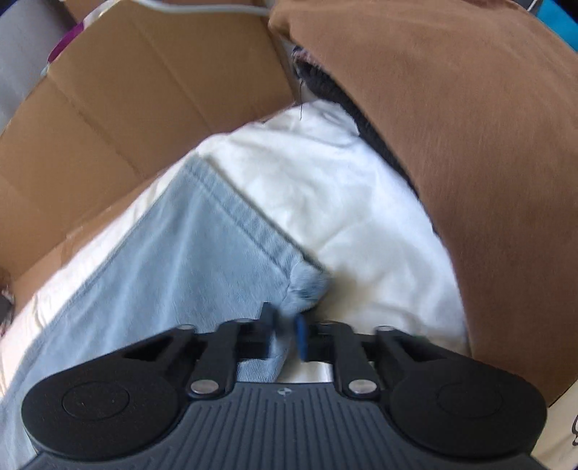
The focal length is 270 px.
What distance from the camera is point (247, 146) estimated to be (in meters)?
0.242

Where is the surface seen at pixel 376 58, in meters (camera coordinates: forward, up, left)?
(0.092, 0.082, -0.039)

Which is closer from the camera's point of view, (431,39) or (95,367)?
(95,367)

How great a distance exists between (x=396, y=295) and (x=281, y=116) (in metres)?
0.219

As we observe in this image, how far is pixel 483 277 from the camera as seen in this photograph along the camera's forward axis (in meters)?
0.074

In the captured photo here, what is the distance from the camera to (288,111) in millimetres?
269

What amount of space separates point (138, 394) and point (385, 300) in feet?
0.450

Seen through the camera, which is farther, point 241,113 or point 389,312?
point 241,113

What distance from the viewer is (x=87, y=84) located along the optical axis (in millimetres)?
197

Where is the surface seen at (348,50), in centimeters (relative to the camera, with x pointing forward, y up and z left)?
(9.8, 9.2, -2.8)

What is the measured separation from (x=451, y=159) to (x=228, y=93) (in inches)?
10.69

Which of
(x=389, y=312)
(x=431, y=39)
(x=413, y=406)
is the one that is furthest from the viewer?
(x=389, y=312)

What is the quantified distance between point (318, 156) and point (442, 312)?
16.0cm

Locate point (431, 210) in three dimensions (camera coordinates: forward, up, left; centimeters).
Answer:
(8.5, 1.3, -5.1)

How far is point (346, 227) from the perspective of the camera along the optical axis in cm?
18.3

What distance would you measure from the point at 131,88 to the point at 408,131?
0.293m

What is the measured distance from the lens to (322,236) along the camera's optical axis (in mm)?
184

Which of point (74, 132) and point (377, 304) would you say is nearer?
point (377, 304)

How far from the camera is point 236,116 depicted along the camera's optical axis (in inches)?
11.70

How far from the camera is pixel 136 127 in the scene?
26.6 cm

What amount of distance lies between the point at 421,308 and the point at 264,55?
283 mm

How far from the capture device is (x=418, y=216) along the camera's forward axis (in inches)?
6.44

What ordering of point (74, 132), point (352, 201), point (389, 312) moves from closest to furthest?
point (389, 312)
point (352, 201)
point (74, 132)
